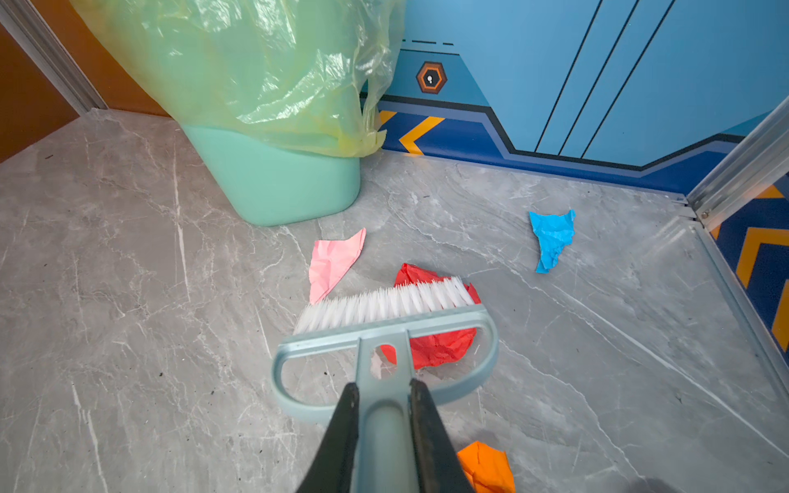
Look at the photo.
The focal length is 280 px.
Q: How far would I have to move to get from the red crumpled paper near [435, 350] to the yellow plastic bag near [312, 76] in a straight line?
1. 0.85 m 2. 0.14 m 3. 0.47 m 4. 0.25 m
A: 4.
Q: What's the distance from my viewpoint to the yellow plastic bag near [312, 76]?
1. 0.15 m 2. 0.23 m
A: 2.
